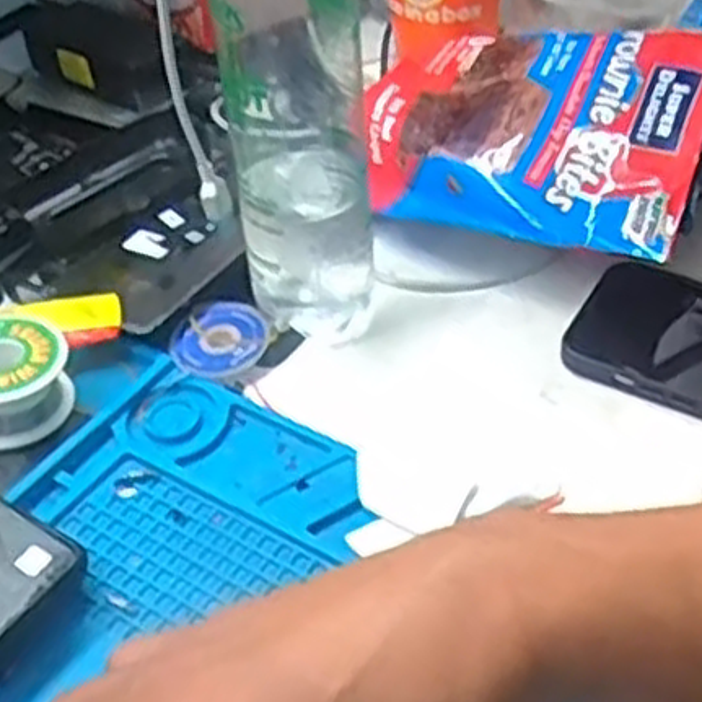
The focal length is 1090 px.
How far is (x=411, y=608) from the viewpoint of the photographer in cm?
28.4

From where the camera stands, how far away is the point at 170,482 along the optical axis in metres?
0.46

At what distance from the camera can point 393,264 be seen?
1.823ft

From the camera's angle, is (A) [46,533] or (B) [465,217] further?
(B) [465,217]

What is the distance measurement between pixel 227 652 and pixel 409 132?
339 mm

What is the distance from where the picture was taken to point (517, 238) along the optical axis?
0.52m

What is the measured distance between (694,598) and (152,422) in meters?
0.27

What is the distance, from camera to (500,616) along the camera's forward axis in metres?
0.28

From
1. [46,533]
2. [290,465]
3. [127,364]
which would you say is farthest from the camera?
[127,364]

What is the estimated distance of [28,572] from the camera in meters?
0.40

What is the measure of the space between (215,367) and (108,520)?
8.8 centimetres

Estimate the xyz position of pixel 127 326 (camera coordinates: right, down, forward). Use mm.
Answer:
(-102, -11, 504)

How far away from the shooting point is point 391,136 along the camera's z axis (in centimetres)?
56.9

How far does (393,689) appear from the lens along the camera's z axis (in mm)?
276

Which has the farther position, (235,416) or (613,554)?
(235,416)

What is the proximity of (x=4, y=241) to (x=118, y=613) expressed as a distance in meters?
0.24

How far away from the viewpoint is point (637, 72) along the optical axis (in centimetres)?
52.4

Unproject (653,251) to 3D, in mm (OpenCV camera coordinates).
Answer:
(137, -45, 486)

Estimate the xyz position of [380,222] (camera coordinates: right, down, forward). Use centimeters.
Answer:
(1.5, -6.7, 56.3)

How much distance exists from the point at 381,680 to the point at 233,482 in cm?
19.3

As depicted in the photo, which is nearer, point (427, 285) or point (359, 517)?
point (359, 517)

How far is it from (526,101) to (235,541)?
266mm

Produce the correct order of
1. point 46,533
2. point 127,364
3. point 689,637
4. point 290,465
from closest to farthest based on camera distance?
point 689,637 → point 46,533 → point 290,465 → point 127,364
